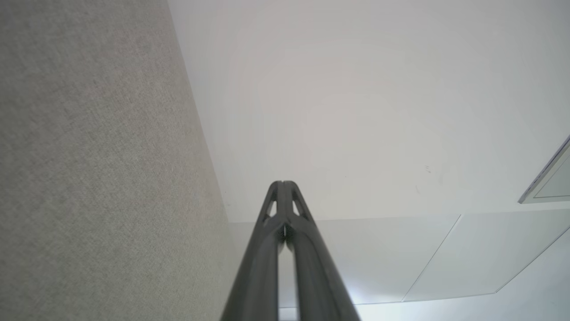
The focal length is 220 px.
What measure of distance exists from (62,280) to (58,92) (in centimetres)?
12.4

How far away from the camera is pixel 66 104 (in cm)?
14.1

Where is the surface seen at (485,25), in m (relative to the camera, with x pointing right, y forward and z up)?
(0.392, 0.403, 0.249)

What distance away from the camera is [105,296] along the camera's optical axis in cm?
16.8

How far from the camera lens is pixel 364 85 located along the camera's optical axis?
516mm

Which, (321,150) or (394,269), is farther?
(394,269)

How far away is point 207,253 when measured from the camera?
395 mm

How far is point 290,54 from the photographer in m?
0.496

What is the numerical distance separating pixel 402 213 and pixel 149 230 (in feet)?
2.543

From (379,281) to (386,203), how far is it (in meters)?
0.583

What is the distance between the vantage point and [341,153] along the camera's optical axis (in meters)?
0.632

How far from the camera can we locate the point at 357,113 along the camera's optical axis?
0.559m

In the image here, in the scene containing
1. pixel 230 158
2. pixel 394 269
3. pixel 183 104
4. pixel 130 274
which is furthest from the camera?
pixel 394 269

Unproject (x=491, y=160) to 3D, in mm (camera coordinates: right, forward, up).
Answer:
(575, 585, -19)

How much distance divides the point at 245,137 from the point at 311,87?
9.02 inches

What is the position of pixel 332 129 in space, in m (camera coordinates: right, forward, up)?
(0.131, 0.591, 0.064)

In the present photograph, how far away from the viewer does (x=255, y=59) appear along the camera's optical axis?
1.658 ft

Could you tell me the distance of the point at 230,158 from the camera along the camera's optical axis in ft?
2.216

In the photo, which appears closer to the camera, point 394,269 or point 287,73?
point 287,73

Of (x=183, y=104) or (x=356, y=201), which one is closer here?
(x=183, y=104)

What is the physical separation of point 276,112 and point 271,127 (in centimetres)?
4.7

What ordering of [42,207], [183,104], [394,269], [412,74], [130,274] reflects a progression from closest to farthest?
[42,207]
[130,274]
[183,104]
[412,74]
[394,269]

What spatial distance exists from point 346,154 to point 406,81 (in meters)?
0.238
